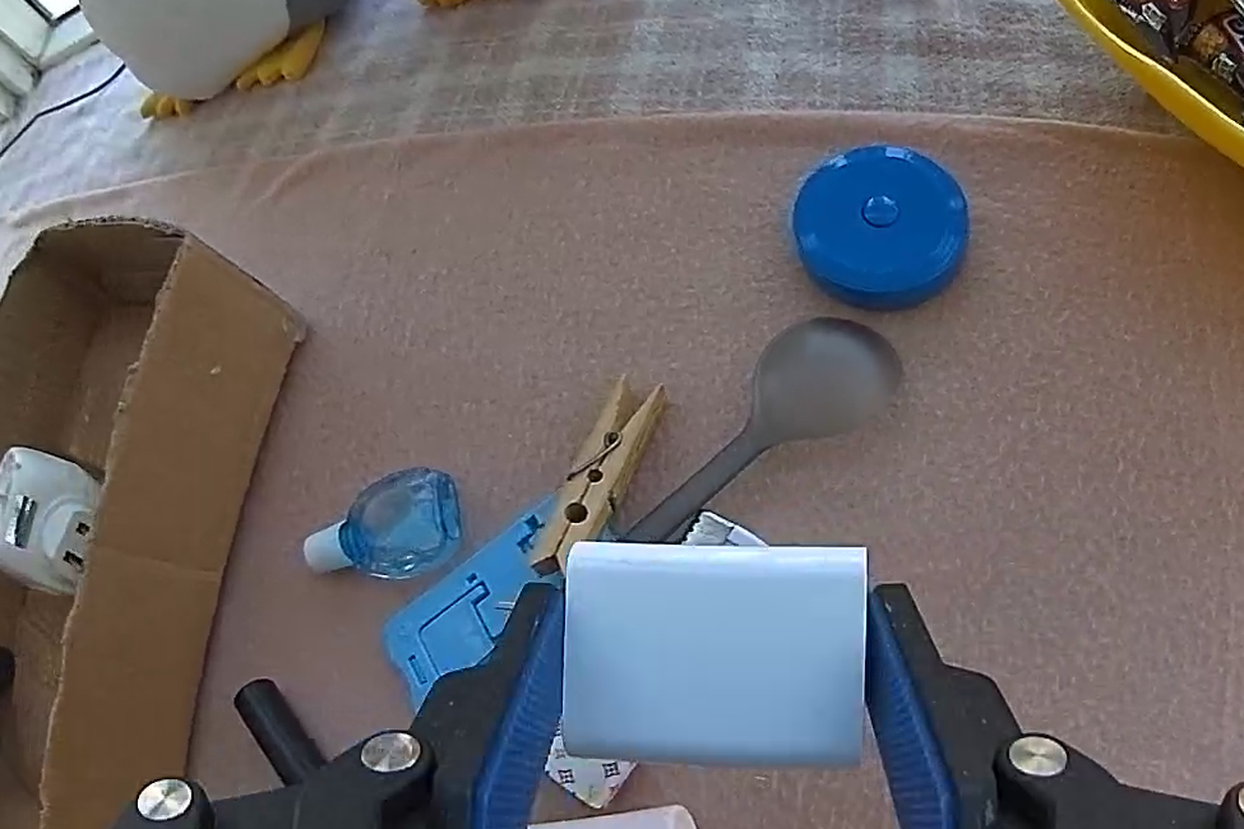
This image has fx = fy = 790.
For the clothespin to get to the cardboard box at (137, 392), it must be dragged across the image to the left.
The vertical direction in the picture that takes the blue disc to the cardboard box at (137, 392) is down.
To be in the horizontal centre of the wrist-camera image, the blue disc would need to be nudged to the left.
The vertical direction in the picture that takes the clothespin to the blue disc is up.
